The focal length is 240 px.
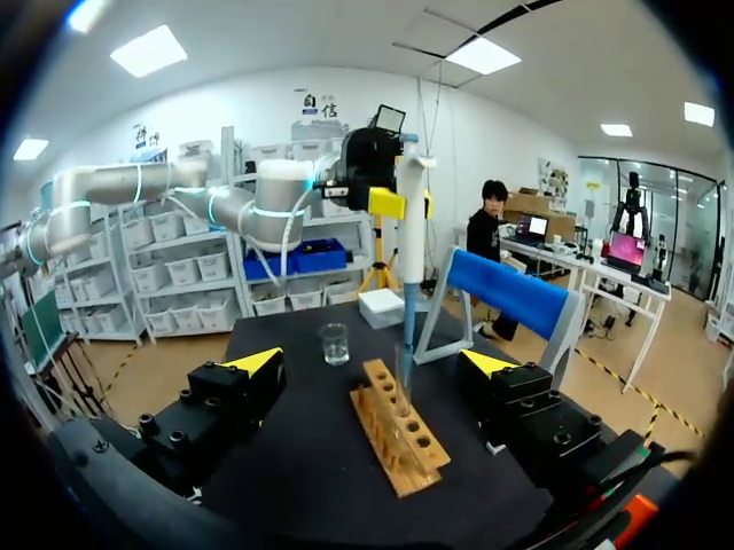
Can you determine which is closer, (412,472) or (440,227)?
(412,472)

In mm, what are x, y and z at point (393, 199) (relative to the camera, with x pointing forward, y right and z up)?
(213, 20, 62)

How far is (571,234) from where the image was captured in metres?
2.66

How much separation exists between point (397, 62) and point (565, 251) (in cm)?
242.4

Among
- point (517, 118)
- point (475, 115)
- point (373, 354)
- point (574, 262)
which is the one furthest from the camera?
point (517, 118)

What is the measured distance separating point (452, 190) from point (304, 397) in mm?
2874

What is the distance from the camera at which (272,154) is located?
1.66 meters

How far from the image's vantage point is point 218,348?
1697 mm

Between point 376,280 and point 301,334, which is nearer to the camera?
point 301,334

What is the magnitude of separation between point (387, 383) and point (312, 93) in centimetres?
263.0

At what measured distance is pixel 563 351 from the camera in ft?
0.75

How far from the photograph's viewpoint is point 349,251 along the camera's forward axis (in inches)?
84.36

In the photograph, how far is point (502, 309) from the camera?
33.2 centimetres

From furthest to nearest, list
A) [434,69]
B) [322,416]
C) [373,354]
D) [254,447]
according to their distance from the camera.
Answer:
[434,69], [373,354], [322,416], [254,447]

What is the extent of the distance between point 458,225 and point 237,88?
283.9cm

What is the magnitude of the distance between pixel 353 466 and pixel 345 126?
260.7 cm

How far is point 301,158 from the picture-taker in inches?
68.05

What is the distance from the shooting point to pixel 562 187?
11.630ft

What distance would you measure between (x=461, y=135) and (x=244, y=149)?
2547 millimetres

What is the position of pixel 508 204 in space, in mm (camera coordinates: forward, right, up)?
(2882, 1886, 886)

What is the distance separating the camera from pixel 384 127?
1638mm

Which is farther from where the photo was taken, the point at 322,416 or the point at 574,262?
the point at 574,262

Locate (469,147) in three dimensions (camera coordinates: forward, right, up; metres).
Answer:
(2.696, 1.275, 1.586)
